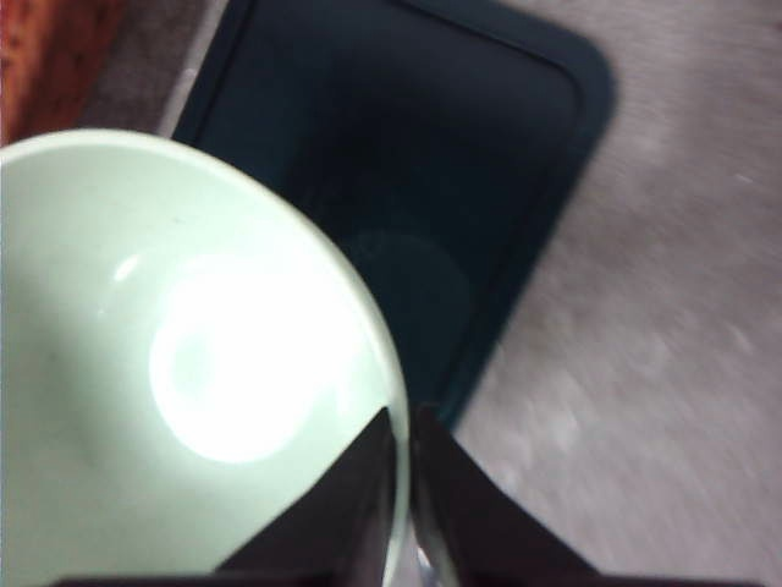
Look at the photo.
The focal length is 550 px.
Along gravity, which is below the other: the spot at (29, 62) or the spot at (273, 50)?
It's the spot at (273, 50).
